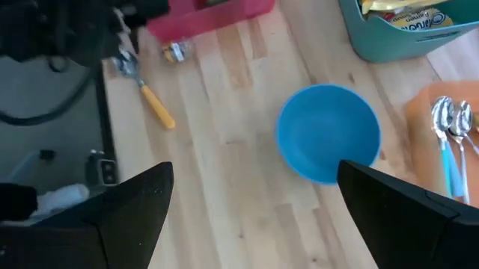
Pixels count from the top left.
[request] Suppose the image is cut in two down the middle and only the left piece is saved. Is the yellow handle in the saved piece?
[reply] yes
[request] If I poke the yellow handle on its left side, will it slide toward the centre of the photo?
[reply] yes
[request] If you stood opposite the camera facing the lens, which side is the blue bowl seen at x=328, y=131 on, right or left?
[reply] left
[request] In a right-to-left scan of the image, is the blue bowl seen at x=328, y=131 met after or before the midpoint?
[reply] before
